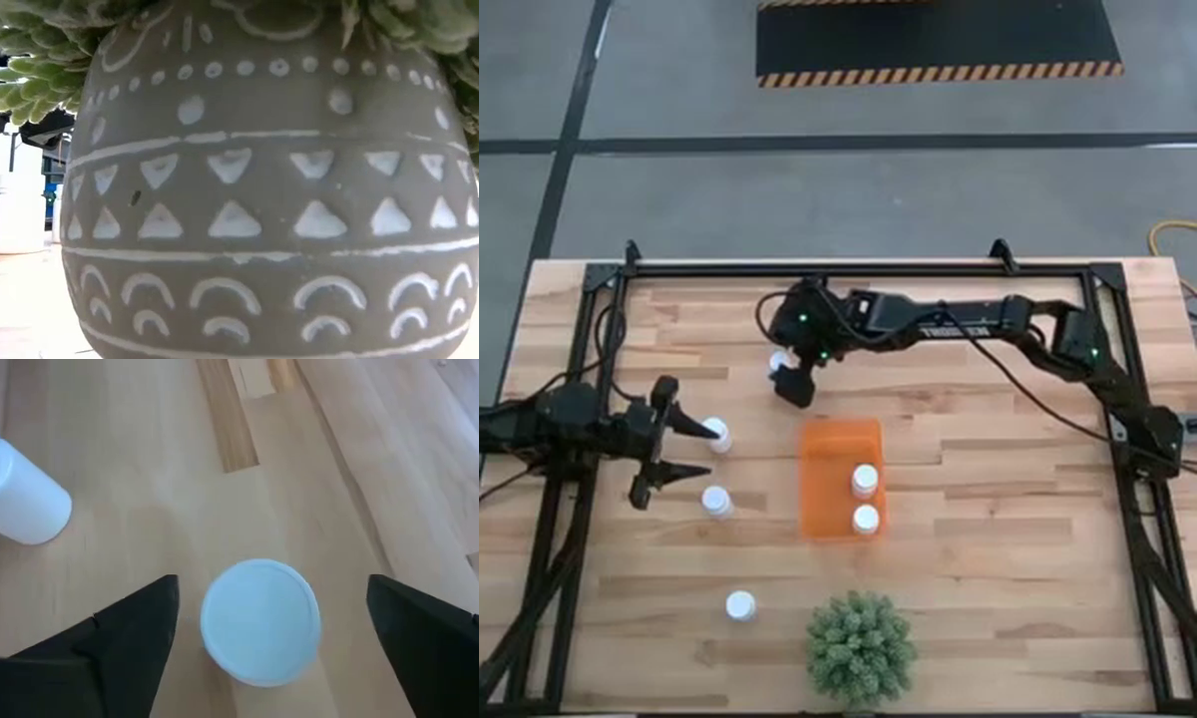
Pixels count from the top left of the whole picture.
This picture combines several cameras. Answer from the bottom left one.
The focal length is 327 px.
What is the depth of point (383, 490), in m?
0.187
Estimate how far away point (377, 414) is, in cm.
20.9
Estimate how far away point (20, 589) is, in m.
0.180
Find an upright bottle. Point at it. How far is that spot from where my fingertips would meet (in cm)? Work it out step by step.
Where the fingertips would meet: at (281, 593), depth ≈ 10.9 cm
Upright bottle: at (261, 620), depth ≈ 9.6 cm
Ahead = object depth - fingertip depth = 9.6 - 10.9 = -1.3 cm
Right of the fingertips ≈ -0.7 cm
Down from the fingertips ≈ 0.6 cm
Distance = √(ahead² + right² + down²) = √((-1.3)² + (-0.7)² + 0.6²) = 1.6 cm
